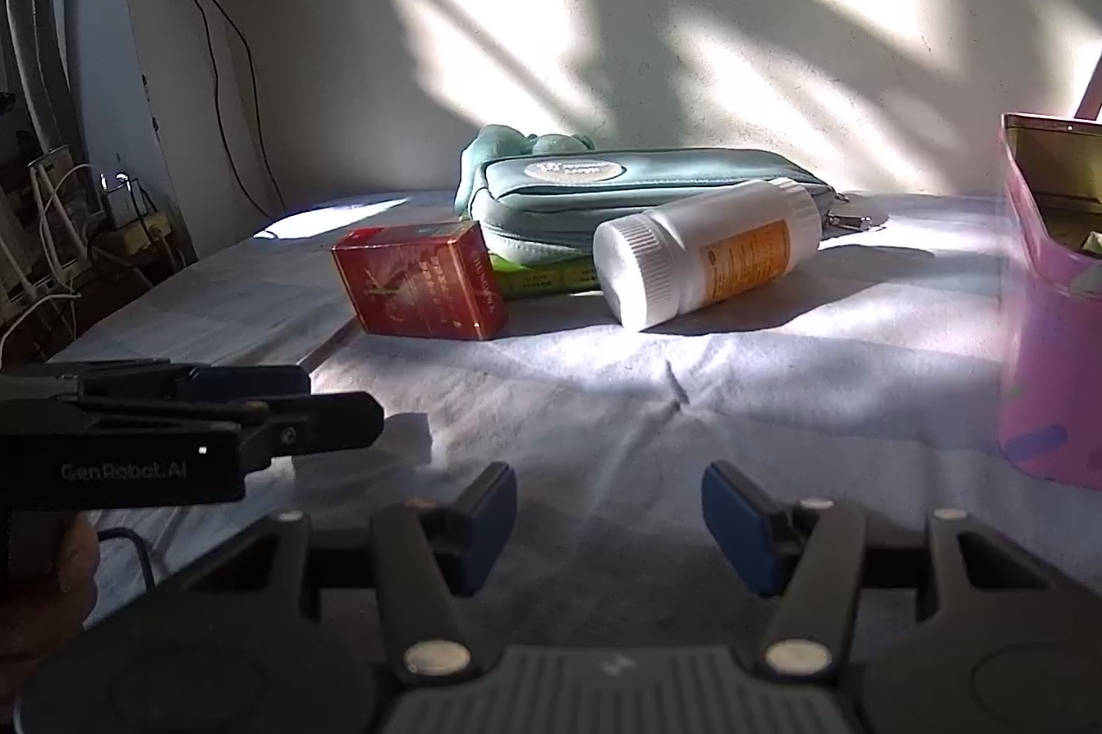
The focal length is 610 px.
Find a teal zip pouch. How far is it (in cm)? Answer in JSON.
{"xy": [540, 208], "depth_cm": 29.9}
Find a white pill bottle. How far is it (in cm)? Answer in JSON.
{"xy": [681, 256], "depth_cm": 25.7}
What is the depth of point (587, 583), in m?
0.158
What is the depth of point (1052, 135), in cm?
33.2
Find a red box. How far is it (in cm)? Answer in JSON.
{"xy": [412, 278], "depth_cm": 29.1}
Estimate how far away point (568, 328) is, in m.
0.292
